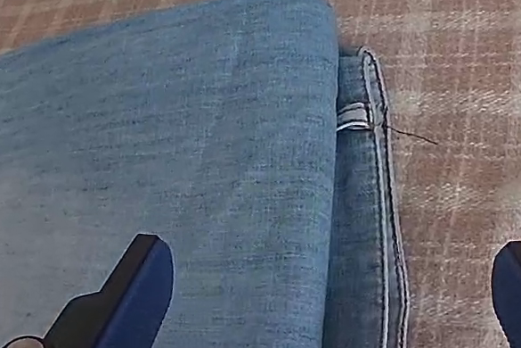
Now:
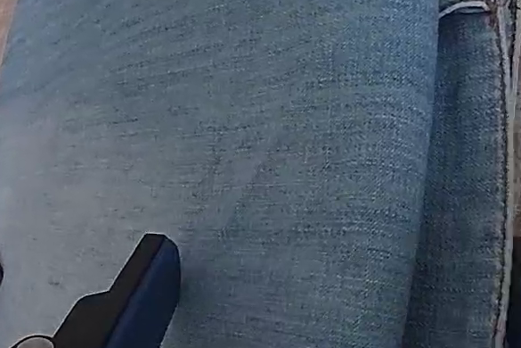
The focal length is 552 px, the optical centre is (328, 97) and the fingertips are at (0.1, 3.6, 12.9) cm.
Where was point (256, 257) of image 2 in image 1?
[216, 278]
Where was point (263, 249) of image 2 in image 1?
[221, 273]
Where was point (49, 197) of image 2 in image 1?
[12, 246]
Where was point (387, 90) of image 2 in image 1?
[308, 173]
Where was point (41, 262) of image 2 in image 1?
[3, 299]
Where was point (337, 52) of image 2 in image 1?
[273, 148]
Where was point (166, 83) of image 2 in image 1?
[134, 162]
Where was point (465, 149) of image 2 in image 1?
[352, 215]
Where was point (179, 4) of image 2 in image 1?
[145, 105]
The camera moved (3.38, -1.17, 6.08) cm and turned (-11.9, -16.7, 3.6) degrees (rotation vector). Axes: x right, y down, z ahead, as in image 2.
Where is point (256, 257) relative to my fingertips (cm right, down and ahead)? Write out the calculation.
In image 1: (216, 278)
Lens distortion: noticeable, but triangulation still works here
Corrected for the turn = (216, 278) rotated by (11.9, 16.7, -3.6) degrees = (388, 157)
Shift in x = 388 - 256 = 132 px
Pixels from centre = 388 - 328 = 60 px
Depth = (focal length · move right - pixels from centre · move ahead) / shift = (552 · 3.38 - 60 · 6.08) / 132 = (1865.76 - 364.8) / 132 = 1500.96 / 132 = 11.4 cm
Right of the camera = (x - centre x) · depth / focal length = (256 - 328) · 11.4 / 552 = -1.5 cm
Down from the camera = (y - centre y) · depth / focal length = (257 - 97) · 11.4 / 552 = 3.3 cm
From the fingertips = (right, down, depth) - fingertips = (-1.5, 3.3, 11.4) - (0.1, 3.6, 12.9) = (-1.6, -0.3, -1.5) cm
Would closing now pinch that exact spot? yes
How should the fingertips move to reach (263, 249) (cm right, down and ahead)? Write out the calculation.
In image 1: (221, 273)
Lens distortion: small
Corrected for the turn = (221, 273) rotated by (11.9, 16.7, -3.6) degrees = (392, 152)
Shift in x = 392 - 263 = 129 px
Pixels from centre = 392 - 328 = 64 px
Depth = (focal length · move right - pixels from centre · move ahead) / shift = (552 · 3.38 - 64 · 6.08) / 129 = (1865.76 - 389.12) / 129 = 1476.64 / 129 = 11.4 cm
Right of the camera = (x - centre x) · depth / focal length = (263 - 328) · 11.4 / 552 = -1.3 cm
Down from the camera = (y - centre y) · depth / focal length = (249 - 97) · 11.4 / 552 = 3.1 cm
From the fingertips = (right, down, depth) - fingertips = (-1.3, 3.1, 11.4) - (0.1, 3.6, 12.9) = (-1.4, -0.5, -1.5) cm
Would closing now pinch that exact spot? yes
